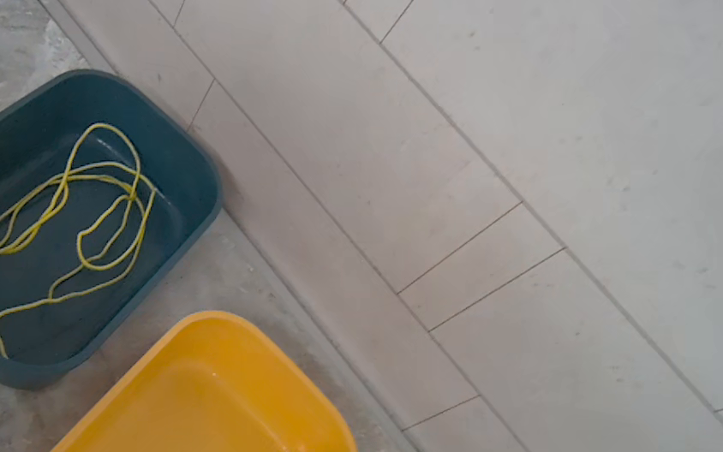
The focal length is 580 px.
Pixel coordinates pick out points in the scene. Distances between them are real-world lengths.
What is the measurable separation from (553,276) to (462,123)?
0.371 ft

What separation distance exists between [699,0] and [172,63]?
0.375 m

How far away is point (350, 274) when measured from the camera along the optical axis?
1.739 feet

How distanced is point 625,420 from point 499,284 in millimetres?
114

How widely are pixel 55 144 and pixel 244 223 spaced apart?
0.643ft

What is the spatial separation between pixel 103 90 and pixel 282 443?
12.10 inches

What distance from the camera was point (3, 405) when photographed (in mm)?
332

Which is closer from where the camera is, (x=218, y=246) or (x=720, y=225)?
(x=720, y=225)

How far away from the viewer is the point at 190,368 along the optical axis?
42.5 centimetres

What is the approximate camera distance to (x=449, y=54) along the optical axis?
42.5cm

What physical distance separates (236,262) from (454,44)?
0.232 m

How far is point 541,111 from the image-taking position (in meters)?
0.413

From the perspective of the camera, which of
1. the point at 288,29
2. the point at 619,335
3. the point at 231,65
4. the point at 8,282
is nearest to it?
the point at 8,282

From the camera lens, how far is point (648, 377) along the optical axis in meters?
0.442

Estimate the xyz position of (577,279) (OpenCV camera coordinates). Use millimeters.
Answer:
(129, 37, 441)

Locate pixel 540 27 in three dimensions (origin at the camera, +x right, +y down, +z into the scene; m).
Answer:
(0.090, -0.102, 0.397)

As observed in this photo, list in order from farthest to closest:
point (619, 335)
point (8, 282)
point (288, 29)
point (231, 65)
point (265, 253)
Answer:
point (265, 253) > point (231, 65) > point (288, 29) > point (619, 335) > point (8, 282)

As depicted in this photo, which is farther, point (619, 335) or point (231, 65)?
point (231, 65)

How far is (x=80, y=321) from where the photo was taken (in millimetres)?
390

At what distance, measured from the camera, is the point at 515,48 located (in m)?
0.407

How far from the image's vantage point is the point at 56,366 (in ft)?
1.009

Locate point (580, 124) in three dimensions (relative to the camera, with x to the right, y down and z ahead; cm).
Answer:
(11.5, -5.1, 40.7)

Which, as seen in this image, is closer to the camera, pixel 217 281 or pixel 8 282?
pixel 8 282
